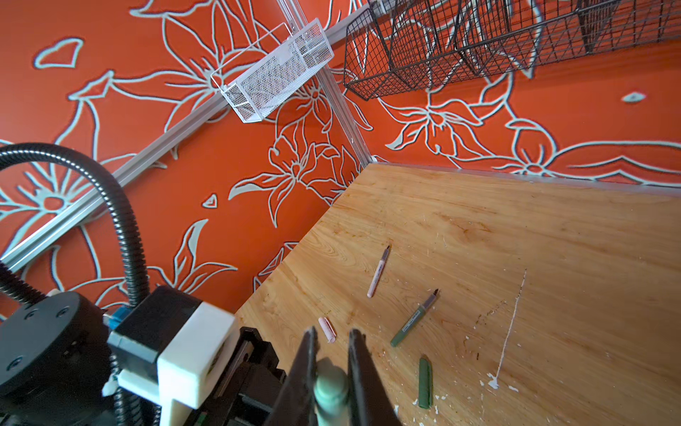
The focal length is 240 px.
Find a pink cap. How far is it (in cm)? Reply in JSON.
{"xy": [327, 329], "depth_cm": 48.3}
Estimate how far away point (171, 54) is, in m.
0.54
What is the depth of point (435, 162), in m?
0.68
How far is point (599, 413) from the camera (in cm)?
25.6
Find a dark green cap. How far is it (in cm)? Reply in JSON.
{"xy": [425, 382], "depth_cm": 34.3}
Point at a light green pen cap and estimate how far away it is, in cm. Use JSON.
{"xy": [330, 383], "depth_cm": 7.2}
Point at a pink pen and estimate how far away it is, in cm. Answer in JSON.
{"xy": [378, 274], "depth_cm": 51.6}
